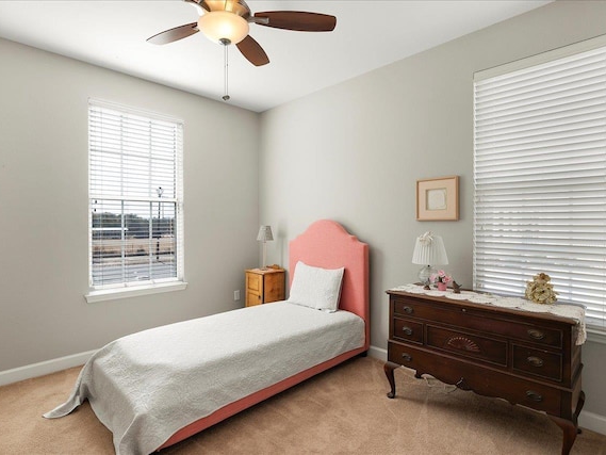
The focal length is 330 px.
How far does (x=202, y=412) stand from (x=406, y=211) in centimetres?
225

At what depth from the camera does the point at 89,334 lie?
3.25 meters

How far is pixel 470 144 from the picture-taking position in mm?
2646

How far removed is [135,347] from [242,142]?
9.57 feet

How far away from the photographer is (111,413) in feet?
6.70

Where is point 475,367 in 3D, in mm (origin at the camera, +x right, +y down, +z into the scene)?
(1099, 887, 2112)

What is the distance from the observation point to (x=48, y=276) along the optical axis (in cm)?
300

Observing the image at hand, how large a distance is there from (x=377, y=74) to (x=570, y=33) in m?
1.52

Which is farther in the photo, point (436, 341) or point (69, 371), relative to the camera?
point (69, 371)

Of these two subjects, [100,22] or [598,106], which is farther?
[100,22]

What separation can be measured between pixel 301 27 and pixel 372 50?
4.07 feet

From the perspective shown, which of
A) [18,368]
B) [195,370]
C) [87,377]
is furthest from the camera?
[18,368]

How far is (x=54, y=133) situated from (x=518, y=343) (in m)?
3.95

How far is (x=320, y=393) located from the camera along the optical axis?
2614 millimetres

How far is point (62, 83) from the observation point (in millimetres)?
3063

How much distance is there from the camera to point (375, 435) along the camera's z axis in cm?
209

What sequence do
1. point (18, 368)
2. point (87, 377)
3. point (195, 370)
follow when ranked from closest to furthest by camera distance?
point (195, 370)
point (87, 377)
point (18, 368)

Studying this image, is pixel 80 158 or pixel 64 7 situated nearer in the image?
pixel 64 7

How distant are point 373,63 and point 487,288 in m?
2.24

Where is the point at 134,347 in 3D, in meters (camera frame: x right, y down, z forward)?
(-1.13, 0.81, 2.27)

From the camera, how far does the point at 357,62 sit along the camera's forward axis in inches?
123

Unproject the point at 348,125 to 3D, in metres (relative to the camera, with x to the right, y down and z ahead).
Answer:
(0.48, -1.08, 3.52)

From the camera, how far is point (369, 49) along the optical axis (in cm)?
289
